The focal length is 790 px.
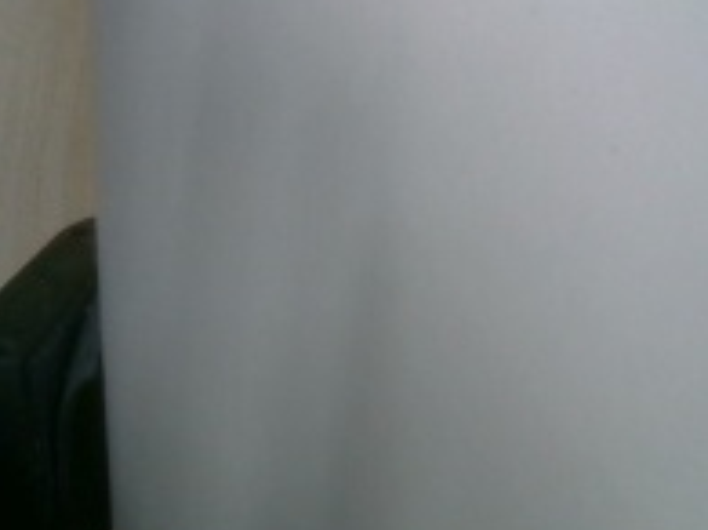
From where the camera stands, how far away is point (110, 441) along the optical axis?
0.068 metres

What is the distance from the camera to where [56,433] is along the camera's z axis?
70 mm

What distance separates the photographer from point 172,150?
0.212 ft

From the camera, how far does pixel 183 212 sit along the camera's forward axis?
0.209ft

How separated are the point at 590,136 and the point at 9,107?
0.441ft

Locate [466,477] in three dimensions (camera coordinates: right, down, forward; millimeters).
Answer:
(8, 15, 57)

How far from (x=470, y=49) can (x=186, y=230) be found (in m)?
0.027

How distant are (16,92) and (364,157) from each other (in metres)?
0.124

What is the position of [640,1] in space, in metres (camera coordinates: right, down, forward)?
(0.024, -0.022, 0.064)

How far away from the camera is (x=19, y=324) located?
0.072 metres

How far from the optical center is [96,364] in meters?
0.075

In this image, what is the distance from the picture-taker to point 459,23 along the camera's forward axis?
0.202 feet

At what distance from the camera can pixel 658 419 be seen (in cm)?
5.8

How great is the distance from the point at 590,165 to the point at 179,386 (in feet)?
0.119

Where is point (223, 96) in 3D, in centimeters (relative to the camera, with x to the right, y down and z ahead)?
(-1.1, -1.4, 6.3)

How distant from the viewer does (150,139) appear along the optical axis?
66 millimetres
